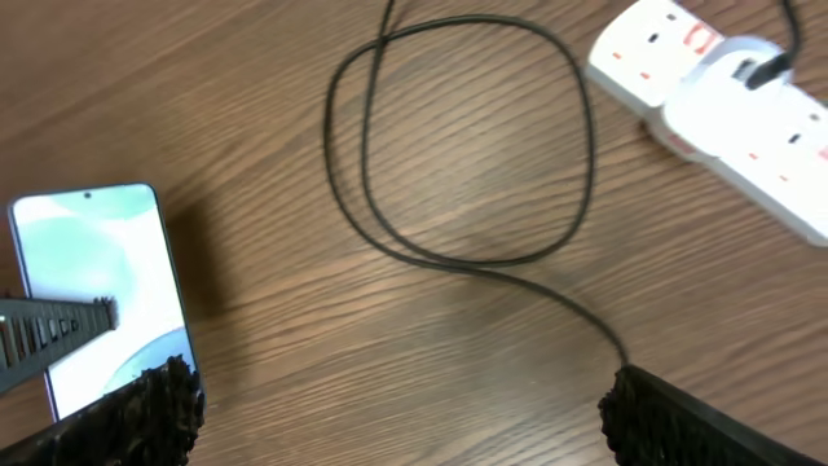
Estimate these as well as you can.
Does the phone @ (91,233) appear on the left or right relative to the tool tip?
left
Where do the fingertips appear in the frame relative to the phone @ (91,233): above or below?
below
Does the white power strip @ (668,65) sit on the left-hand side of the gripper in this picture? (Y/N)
N
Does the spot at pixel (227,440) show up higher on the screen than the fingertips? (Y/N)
N
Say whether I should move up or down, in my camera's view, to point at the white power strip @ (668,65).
up
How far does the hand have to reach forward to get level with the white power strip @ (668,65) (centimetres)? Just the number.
22.1
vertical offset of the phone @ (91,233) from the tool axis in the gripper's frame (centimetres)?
down 3.6
